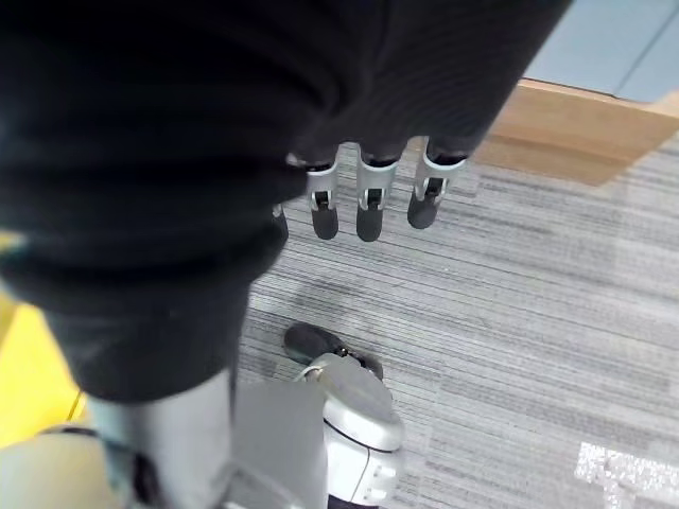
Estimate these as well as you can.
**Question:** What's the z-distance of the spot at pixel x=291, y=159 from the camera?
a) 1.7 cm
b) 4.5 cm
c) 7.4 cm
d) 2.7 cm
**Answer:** c

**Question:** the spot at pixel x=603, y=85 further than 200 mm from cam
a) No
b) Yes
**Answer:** b

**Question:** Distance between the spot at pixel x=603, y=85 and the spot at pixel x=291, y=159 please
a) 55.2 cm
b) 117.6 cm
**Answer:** a

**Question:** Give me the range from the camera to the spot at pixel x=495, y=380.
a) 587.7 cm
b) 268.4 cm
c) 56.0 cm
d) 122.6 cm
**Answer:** c

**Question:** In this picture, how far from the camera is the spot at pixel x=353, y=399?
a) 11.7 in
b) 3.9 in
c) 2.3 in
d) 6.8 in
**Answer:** a

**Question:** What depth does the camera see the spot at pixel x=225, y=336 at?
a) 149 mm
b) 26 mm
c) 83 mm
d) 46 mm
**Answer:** c

